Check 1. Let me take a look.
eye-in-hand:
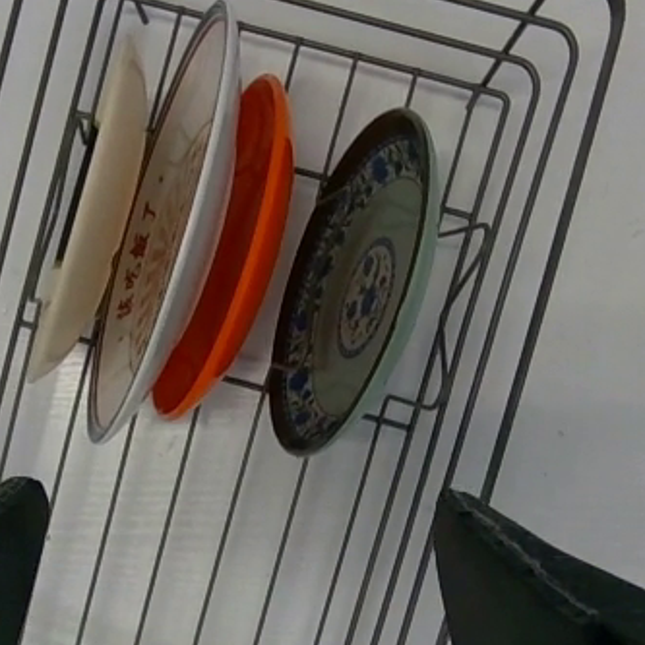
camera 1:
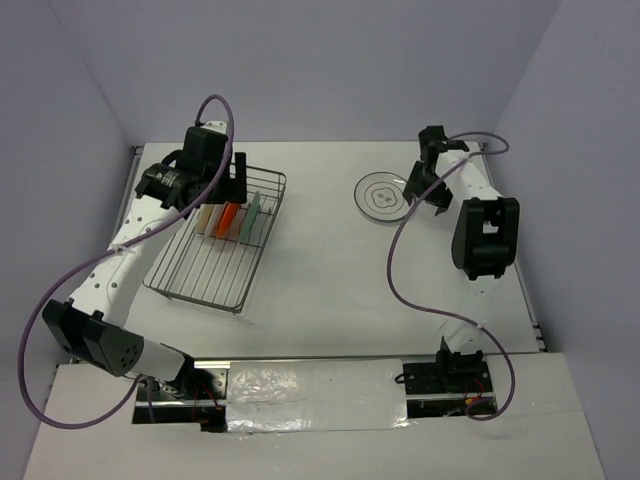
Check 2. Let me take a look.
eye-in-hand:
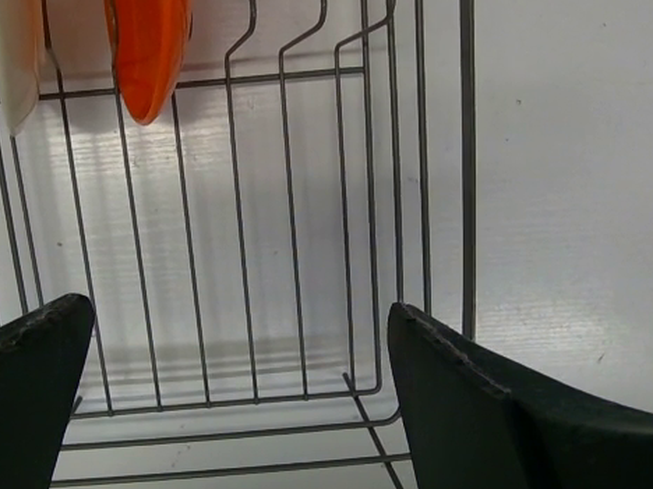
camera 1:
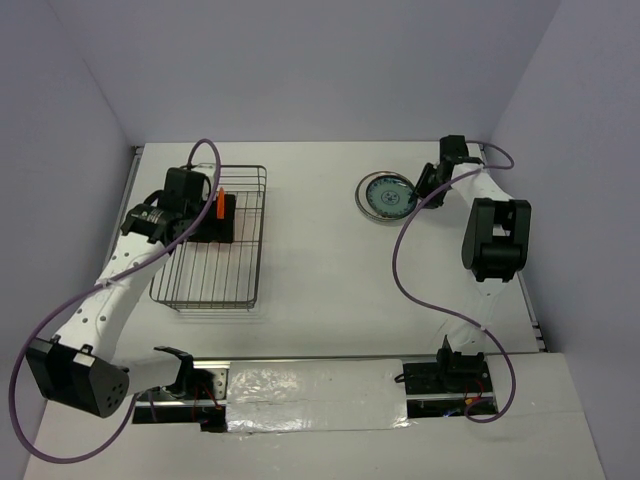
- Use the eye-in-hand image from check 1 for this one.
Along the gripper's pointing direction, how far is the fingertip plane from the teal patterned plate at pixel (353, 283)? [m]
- That'd be 0.166m.
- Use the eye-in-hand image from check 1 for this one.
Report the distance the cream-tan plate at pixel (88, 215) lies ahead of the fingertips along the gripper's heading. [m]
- Approx. 0.152m.
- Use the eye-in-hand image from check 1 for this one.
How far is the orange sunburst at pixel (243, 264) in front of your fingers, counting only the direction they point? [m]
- 0.131m forward.
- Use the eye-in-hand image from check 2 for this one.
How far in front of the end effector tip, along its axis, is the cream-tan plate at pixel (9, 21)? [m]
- That'd be 0.118m.
